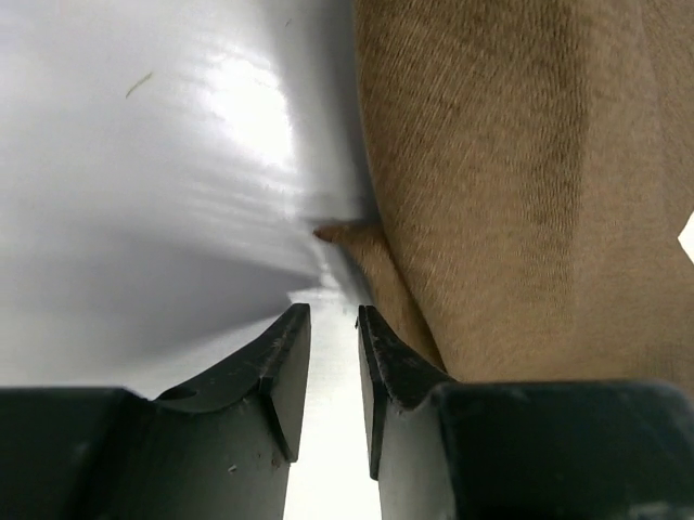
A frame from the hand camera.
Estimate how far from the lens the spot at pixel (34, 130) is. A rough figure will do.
94 mm

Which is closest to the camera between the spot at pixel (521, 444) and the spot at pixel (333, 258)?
The spot at pixel (521, 444)

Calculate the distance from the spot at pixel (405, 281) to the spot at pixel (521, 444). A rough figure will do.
116 mm

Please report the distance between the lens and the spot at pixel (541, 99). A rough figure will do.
109 mm

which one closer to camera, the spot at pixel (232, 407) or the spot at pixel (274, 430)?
The spot at pixel (232, 407)

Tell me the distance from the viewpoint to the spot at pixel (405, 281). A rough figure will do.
146 mm

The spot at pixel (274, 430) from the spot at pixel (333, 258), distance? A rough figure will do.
67 mm

